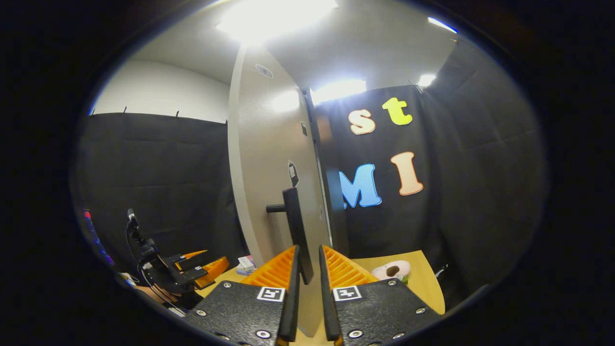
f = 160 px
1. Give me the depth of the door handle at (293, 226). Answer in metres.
0.134 m.
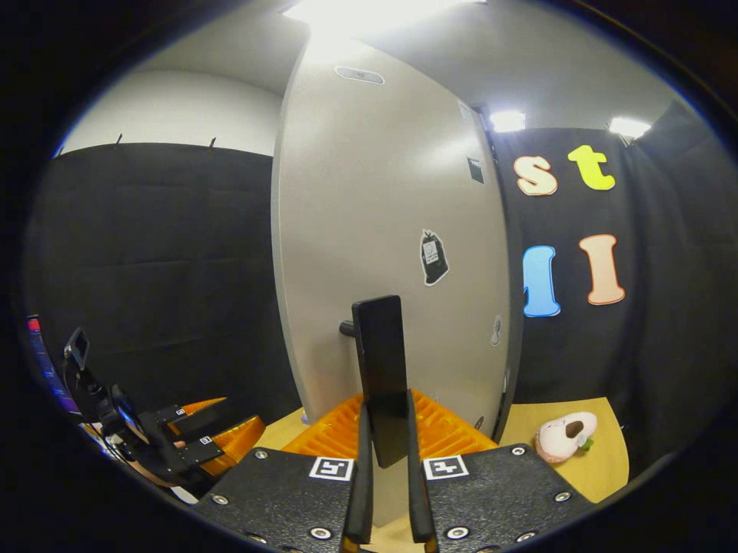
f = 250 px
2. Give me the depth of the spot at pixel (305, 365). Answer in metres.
0.127 m.
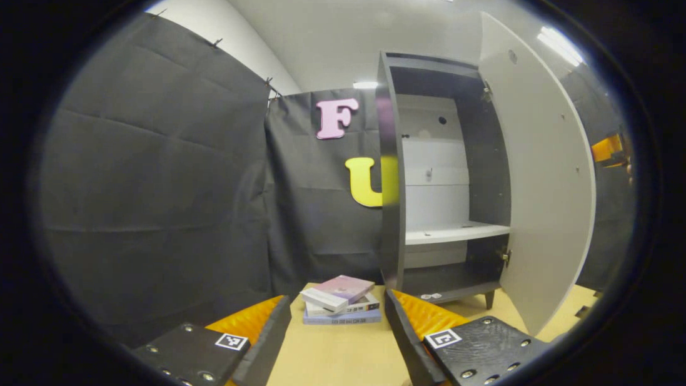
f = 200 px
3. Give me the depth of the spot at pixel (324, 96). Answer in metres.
1.335 m.
